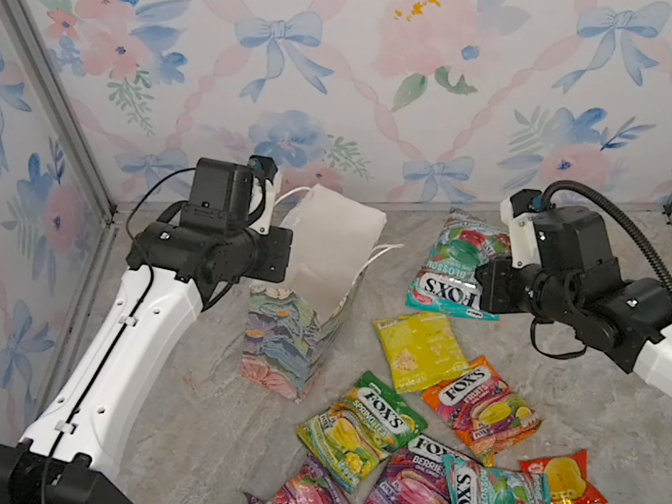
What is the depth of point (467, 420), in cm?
90.9
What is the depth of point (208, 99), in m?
1.078
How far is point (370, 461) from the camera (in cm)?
86.6
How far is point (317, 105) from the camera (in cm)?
108.6
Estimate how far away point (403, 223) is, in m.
1.214
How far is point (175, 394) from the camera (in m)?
0.966
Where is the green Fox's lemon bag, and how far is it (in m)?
(351, 441), 0.883 m
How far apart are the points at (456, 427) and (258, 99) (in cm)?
66.4
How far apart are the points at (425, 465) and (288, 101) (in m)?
0.668
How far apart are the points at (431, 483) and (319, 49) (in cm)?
71.3
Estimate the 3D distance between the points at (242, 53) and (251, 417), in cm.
60.5
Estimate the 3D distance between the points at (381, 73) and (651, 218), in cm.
63.9
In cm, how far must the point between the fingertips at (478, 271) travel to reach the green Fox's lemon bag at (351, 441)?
31.5
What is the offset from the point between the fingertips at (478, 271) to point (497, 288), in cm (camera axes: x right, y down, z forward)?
0.1, 1.9, -10.6
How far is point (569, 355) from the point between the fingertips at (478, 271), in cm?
17.9
